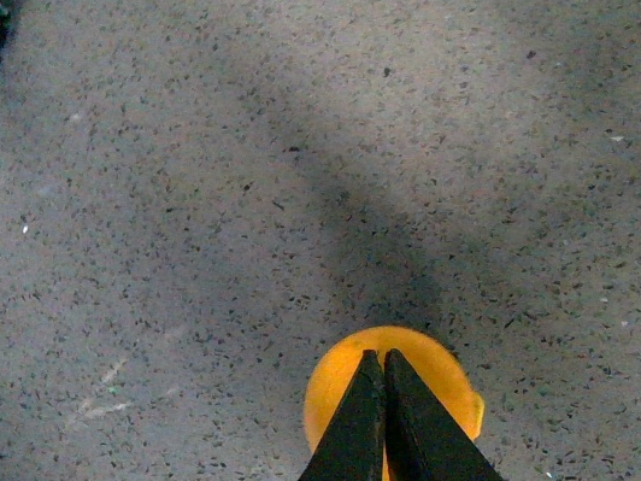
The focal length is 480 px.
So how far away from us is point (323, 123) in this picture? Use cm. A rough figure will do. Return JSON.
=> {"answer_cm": 19}
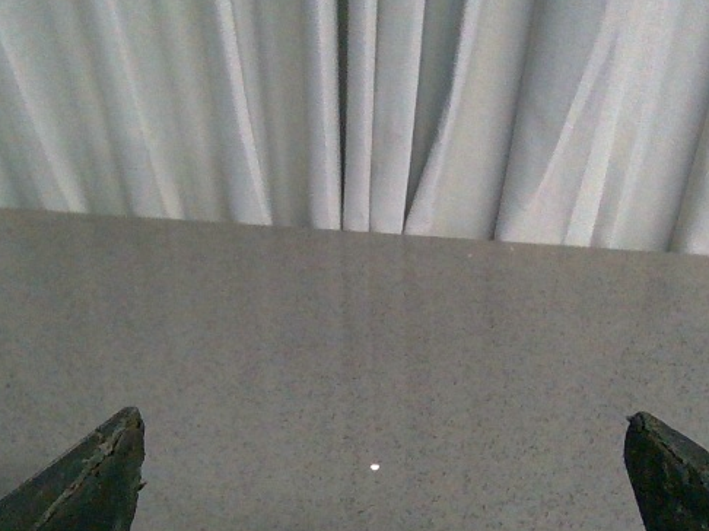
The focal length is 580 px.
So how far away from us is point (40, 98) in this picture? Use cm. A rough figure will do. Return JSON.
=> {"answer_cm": 70}
